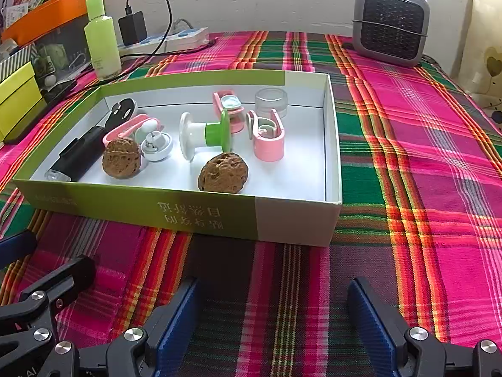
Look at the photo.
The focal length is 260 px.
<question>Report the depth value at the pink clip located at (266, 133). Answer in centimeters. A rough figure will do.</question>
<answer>Around 18 centimetres.</answer>
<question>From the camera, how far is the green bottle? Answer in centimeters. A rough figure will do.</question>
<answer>Around 26 centimetres.</answer>
